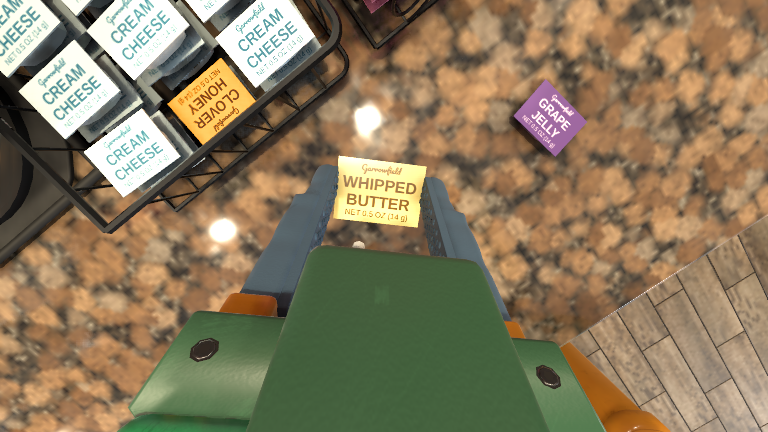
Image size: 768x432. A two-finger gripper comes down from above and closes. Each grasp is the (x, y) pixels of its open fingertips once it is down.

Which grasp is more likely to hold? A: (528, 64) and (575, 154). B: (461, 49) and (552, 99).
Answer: A

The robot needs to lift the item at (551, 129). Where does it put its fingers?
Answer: [[517, 147], [566, 92]]

